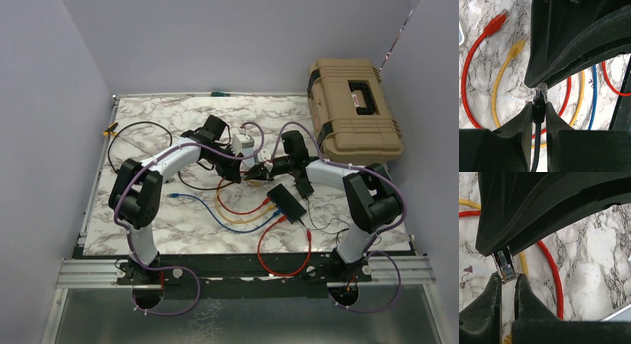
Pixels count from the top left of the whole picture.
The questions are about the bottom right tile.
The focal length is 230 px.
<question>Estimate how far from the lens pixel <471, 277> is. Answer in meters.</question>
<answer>0.225 meters.</answer>
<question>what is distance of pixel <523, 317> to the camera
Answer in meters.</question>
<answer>0.080 meters.</answer>
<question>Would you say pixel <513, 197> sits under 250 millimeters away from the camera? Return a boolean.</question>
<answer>True</answer>
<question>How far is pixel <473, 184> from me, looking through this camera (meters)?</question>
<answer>0.263 meters.</answer>
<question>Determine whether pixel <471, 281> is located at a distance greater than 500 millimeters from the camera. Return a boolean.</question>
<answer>False</answer>
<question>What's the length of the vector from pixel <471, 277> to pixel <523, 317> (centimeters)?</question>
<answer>16.0 centimeters.</answer>
